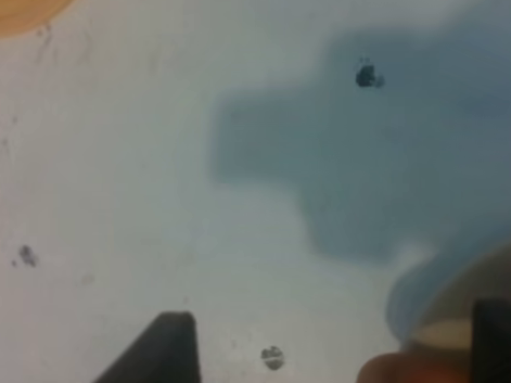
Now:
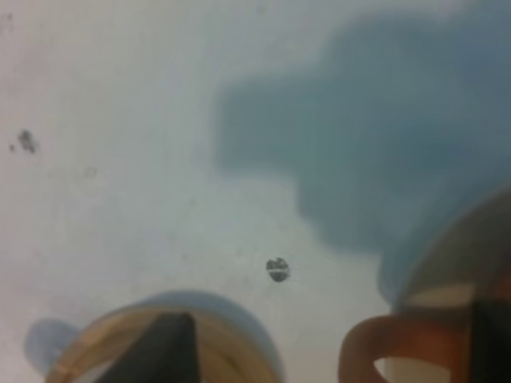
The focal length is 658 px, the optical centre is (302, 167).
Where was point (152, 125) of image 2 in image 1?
[143, 229]
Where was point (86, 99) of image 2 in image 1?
[80, 211]
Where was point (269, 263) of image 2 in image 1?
[264, 352]
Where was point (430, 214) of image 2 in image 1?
[411, 291]
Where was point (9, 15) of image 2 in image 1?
[4, 141]
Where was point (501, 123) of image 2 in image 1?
[468, 199]
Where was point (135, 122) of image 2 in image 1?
[126, 228]
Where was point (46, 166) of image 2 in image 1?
[46, 277]
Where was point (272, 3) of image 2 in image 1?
[245, 108]
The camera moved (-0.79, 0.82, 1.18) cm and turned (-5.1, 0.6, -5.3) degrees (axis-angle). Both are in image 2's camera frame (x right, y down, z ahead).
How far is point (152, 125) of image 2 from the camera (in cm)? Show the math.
In image 1: (143, 229)
Lens distortion: small
Without the rotation = (143, 229) rotated by (5.1, -0.6, 5.3) degrees = (134, 155)
Shift in y = 155 - 125 = 30 px
Pixels from centre = 155 - 167 = -12 px
Depth = (focal length · move down - pixels from centre · move ahead) / shift = (658 · 0.82 - (-12) · 1.18) / 30 = (539.56 - (-14.16)) / 30 = 553.72 / 30 = 18.5 cm
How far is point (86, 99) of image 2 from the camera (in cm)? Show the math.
In image 1: (80, 211)
Lens distortion: small
Without the rotation = (80, 211) rotated by (5.1, -0.6, 5.3) degrees = (72, 131)
Shift in y = 131 - 99 = 32 px
Pixels from centre = 131 - 167 = -36 px
Depth = (focal length · move down - pixels from centre · move ahead) / shift = (658 · 0.82 - (-36) · 1.18) / 32 = (539.56 - (-42.48)) / 32 = 582.04 / 32 = 18.2 cm
